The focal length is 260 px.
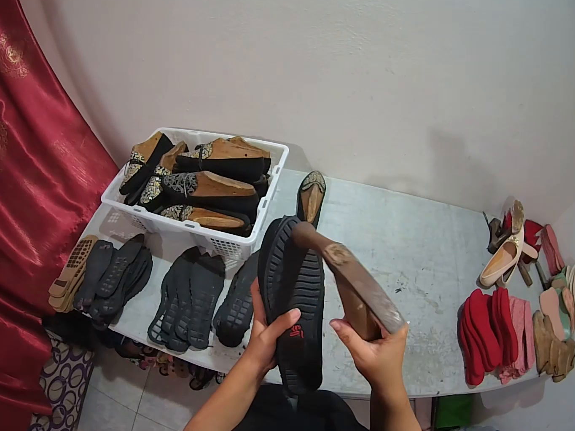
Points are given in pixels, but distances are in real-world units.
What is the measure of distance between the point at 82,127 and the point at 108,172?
228mm

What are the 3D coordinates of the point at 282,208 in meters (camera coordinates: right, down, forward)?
(-0.017, -0.022, 0.813)

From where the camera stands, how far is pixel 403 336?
0.23 m

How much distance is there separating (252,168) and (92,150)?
718mm

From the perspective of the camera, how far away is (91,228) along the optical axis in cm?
68.4

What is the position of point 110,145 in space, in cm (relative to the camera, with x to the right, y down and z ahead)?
(-73.8, -29.9, 87.4)

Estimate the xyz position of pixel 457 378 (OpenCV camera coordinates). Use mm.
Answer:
(482, 447, 497)

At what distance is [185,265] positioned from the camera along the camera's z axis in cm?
62.5

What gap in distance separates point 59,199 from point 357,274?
0.98 metres

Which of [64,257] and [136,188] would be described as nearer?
[136,188]

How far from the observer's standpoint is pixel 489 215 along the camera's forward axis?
2.749 feet

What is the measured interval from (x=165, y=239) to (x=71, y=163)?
1.669 feet

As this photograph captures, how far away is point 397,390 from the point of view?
0.760 feet

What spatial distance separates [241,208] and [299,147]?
1.075 feet

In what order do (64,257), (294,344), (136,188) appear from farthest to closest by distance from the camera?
(64,257), (136,188), (294,344)

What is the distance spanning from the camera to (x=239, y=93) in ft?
2.34

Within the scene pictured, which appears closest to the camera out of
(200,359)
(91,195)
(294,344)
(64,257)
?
(294,344)

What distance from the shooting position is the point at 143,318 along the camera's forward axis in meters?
0.56

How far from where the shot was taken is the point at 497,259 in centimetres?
67.0

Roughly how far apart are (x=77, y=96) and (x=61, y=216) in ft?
1.55

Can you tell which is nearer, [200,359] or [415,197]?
[200,359]

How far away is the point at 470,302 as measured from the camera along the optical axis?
0.59 meters
